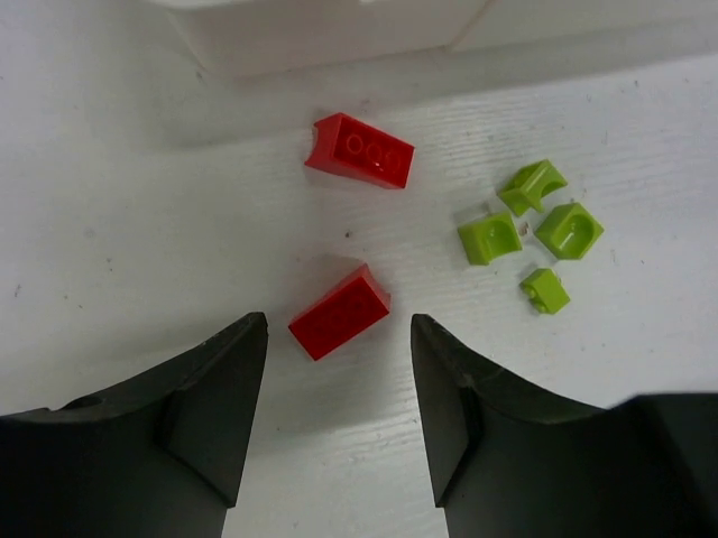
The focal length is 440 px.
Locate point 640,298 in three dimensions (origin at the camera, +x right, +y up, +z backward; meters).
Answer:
(0.119, -0.010, -0.186)

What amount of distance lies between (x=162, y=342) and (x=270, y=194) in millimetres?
63

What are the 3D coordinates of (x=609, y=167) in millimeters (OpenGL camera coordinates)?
(103, 45, -180)

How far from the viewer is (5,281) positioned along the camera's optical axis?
0.457 feet

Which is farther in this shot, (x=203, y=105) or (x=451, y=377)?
(x=203, y=105)

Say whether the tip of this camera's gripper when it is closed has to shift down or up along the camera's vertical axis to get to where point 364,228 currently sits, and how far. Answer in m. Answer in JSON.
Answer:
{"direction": "up", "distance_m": 0.034}

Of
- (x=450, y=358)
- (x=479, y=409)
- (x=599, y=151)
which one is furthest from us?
(x=599, y=151)

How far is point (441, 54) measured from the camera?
164 mm

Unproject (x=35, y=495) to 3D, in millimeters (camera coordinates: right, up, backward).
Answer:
(-36, -25, -49)

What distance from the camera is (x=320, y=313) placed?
148 millimetres

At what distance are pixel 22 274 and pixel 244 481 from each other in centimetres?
10.2

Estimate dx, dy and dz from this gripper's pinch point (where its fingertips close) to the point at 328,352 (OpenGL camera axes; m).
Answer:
(-0.006, -0.010, -0.001)

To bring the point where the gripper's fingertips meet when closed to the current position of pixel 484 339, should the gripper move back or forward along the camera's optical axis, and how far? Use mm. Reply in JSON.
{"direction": "forward", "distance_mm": 23}

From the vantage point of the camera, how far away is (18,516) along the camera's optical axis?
0.047 m

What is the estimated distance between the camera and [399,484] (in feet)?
0.551

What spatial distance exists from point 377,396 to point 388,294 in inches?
1.52

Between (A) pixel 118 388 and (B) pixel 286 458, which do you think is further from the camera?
(B) pixel 286 458

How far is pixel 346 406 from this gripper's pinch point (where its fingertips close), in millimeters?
35

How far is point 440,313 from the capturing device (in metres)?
0.168

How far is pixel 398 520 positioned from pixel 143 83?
0.183 m

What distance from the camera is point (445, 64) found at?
0.165 metres

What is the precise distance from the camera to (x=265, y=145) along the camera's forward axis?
6.04 inches

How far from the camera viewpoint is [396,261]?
0.164 meters

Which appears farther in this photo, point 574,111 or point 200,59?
point 574,111

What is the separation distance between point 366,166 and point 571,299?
0.102 metres

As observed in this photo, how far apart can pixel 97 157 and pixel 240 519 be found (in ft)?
0.442

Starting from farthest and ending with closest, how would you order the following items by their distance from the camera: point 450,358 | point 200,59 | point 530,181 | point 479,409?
point 530,181 > point 200,59 > point 450,358 > point 479,409
